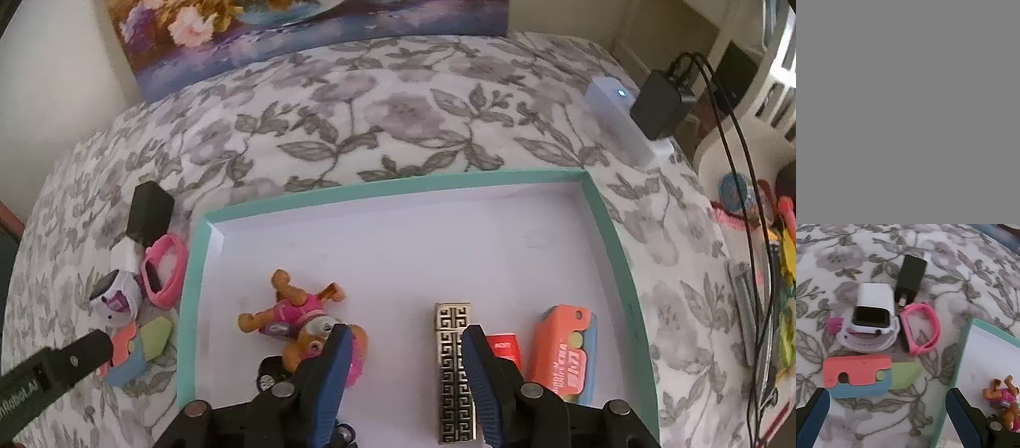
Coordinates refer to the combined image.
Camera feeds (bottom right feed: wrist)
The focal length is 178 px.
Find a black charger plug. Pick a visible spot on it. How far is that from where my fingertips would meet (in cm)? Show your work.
Where the fingertips would meet: at (886, 389), depth ≈ 13.1 cm
Black charger plug: at (912, 272), depth ≈ 19.9 cm
Forward = object depth − fingertip depth = 19.9 − 13.1 = 6.8 cm
Right of the fingertips ≈ 3.1 cm
Down from the fingertips ≈ -12.0 cm
Total distance = √(forward² + right² + down²) = √(6.8² + 3.1² + (-12.0)²) = 14.1 cm
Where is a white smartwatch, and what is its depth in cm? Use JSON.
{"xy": [871, 321], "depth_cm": 16.3}
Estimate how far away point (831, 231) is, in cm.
26.1
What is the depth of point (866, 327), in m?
0.160
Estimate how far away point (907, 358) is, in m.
0.204
